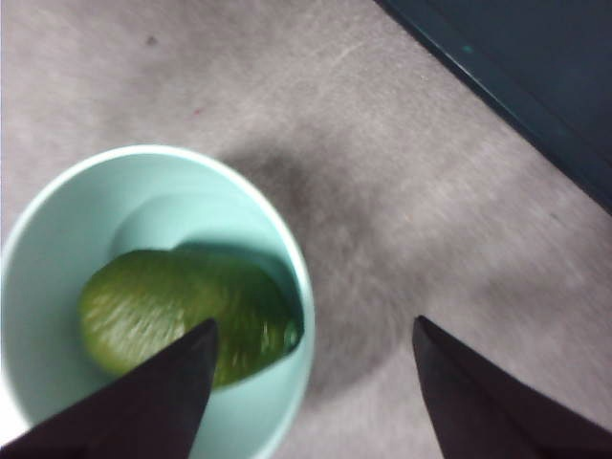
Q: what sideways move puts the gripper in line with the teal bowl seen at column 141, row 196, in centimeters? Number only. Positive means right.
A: -7.2
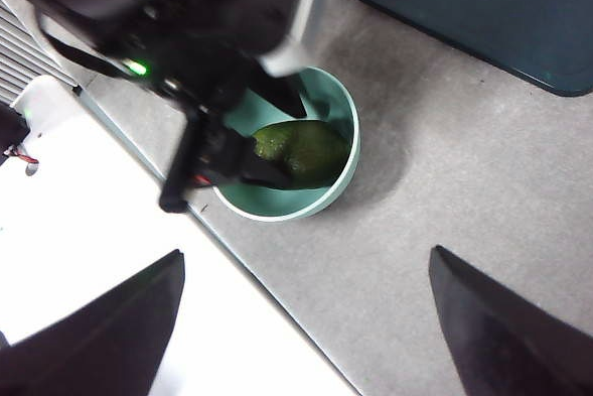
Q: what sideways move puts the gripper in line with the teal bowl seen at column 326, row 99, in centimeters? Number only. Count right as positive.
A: 1.5
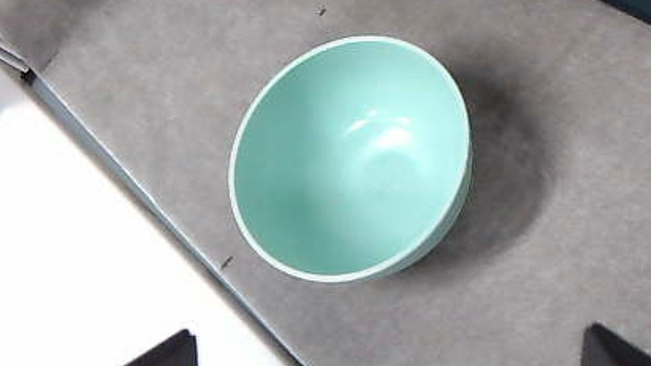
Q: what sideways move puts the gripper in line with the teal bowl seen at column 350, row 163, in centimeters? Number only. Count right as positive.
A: -2.1
